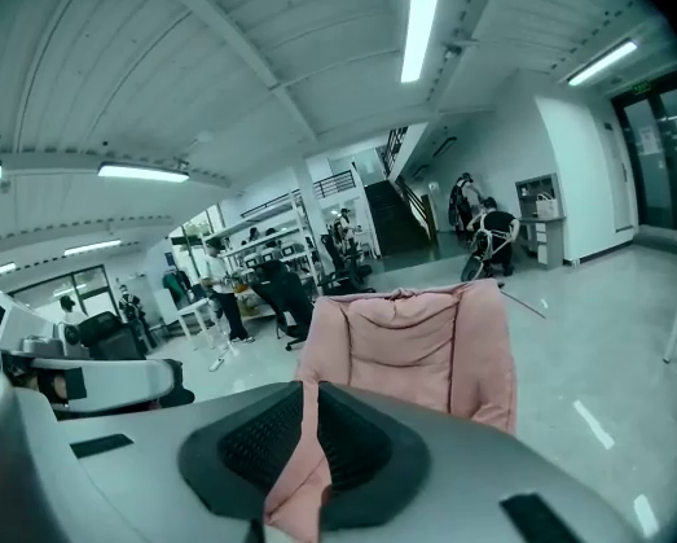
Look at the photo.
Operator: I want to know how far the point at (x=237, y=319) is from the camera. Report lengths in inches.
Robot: 109
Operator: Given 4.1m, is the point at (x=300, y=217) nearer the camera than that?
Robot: yes
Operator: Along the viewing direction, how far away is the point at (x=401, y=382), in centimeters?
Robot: 56
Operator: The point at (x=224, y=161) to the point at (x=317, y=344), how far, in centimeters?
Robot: 326
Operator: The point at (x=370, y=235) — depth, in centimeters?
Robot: 499
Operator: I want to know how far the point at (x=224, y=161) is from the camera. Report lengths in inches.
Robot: 101
